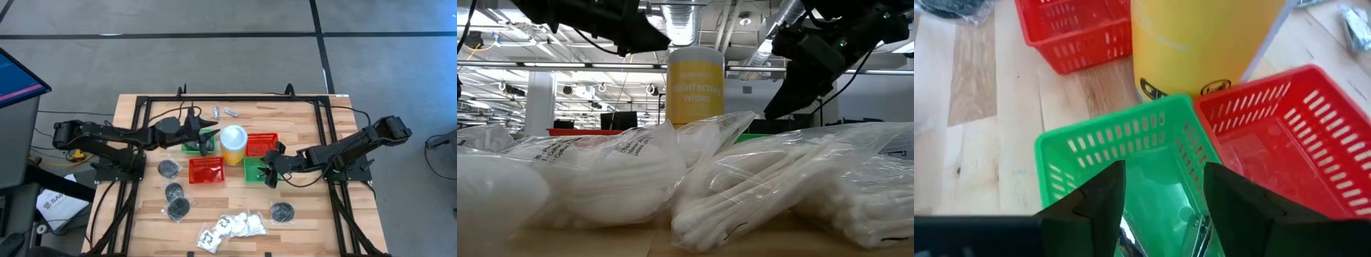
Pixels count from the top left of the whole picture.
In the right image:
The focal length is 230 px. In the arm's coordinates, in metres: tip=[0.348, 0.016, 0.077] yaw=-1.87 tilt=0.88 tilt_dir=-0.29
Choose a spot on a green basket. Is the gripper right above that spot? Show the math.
Green basket: pixel (1121, 154)
Going straight down, the gripper lands at: (1156, 206)
Error right in the picture ≈ -0.030 m
Error up in the picture ≈ 0.043 m
Picture right, in the arm's axes = (cos(yaw), sin(yaw)) = (cos(-1.87), sin(-1.87)) = (-0.295, -0.956)
Picture up, in the arm's axes = (-sin(yaw), cos(yaw)) = (0.956, -0.295)
Move = error right × picture right + error up × picture up = -0.030 × (-0.295, -0.956) + 0.043 × (0.956, -0.295) = (0.050, 0.016) m
New position = tip + move = (0.348, 0.016) + (0.050, 0.016) = (0.398, 0.032) m
Distance to move = √(0.050² + 0.016²) = 0.052 m
Lined up (within 0.02 m)? 0.052 ≥ 0.02, so no
